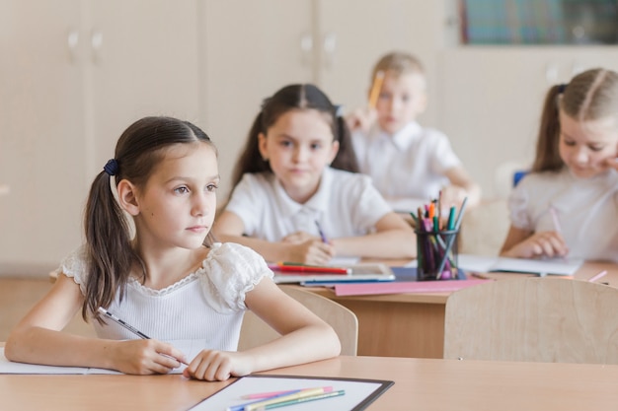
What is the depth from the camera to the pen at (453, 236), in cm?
343.8
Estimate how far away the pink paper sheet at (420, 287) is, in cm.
329.5
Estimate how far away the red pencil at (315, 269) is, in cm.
357.8
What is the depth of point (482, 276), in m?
3.495
